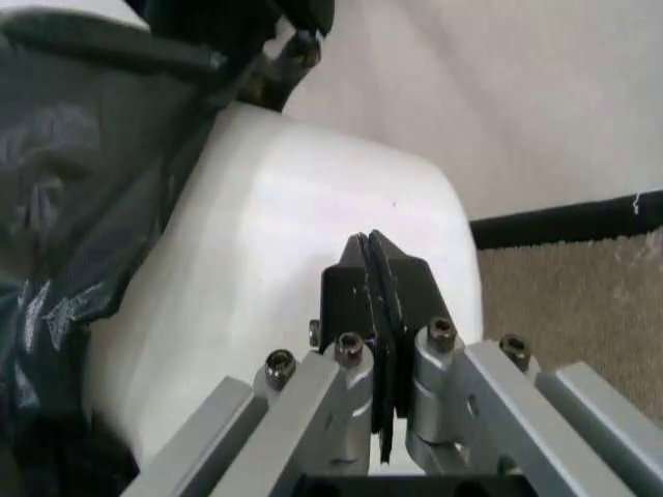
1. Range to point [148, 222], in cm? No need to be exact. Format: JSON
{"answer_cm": 16}
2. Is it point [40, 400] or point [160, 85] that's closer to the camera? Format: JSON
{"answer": "point [40, 400]"}
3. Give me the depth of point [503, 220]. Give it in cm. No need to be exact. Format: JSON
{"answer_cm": 48}
